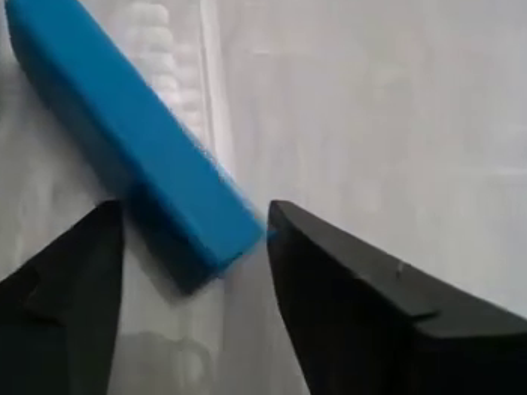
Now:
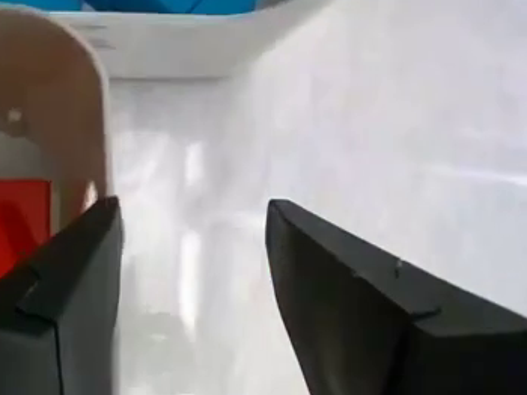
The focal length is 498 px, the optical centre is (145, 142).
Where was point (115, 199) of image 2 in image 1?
on the gripper
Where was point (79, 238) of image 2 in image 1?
on the gripper
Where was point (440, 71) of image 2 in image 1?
out of view
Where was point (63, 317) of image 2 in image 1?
on the gripper
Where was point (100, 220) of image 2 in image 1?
on the gripper
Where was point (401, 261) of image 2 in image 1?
on the gripper
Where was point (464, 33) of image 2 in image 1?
out of view
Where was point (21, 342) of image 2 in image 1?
on the gripper
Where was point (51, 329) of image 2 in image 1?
on the gripper
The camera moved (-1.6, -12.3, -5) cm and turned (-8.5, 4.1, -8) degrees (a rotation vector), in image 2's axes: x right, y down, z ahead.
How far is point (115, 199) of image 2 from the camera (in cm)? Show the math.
Match in image 1: it moves with the camera, so can't triangulate
Estimated depth ~ 10.7 cm
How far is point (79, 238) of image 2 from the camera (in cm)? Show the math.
Match in image 1: it moves with the camera, so can't triangulate
Estimated depth ~ 8.5 cm
